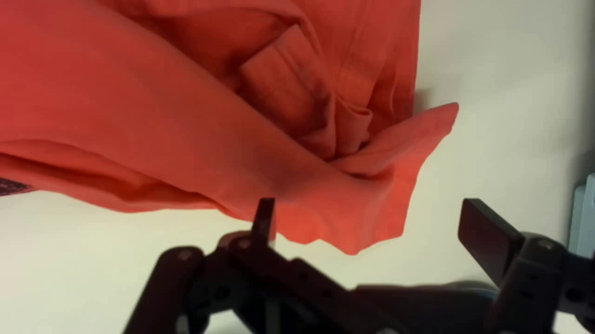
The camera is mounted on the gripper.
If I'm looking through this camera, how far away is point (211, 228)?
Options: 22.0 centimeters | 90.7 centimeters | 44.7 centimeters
22.0 centimeters

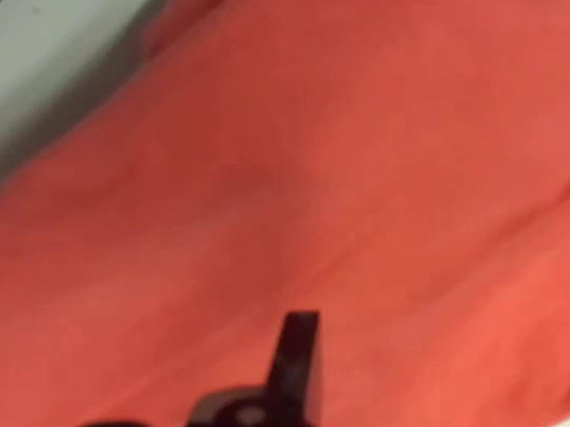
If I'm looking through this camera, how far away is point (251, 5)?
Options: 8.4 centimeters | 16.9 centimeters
16.9 centimeters

